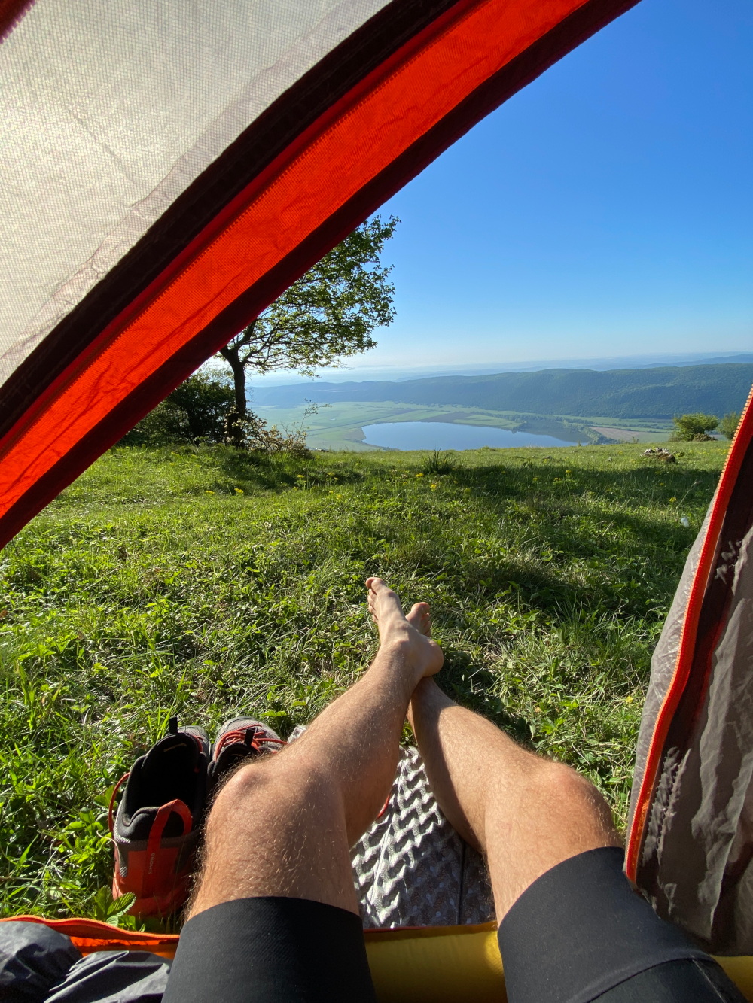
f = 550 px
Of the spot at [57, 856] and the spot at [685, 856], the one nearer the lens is the spot at [685, 856].
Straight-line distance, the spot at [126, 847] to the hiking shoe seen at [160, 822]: 3.6 centimeters.
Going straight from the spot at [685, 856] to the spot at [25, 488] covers 68.3 centimeters.
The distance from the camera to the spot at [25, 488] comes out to 56.0 centimeters.
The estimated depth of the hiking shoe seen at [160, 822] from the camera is 56.8 centimeters.
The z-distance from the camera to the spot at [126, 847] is 55.4 centimeters.
